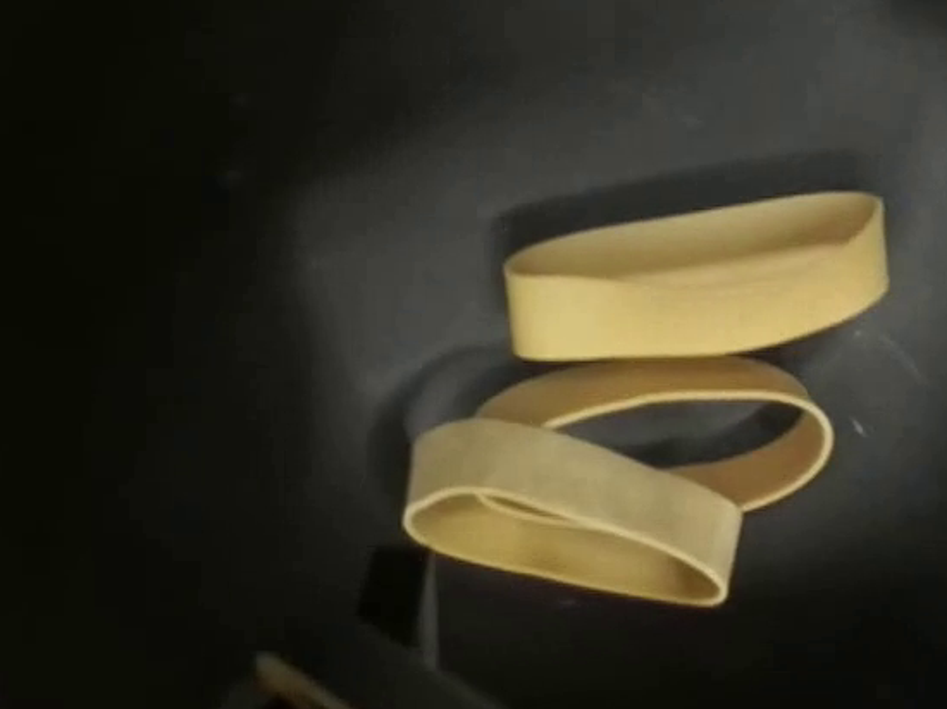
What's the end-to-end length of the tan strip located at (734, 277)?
54 millimeters
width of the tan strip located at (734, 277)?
21 millimeters
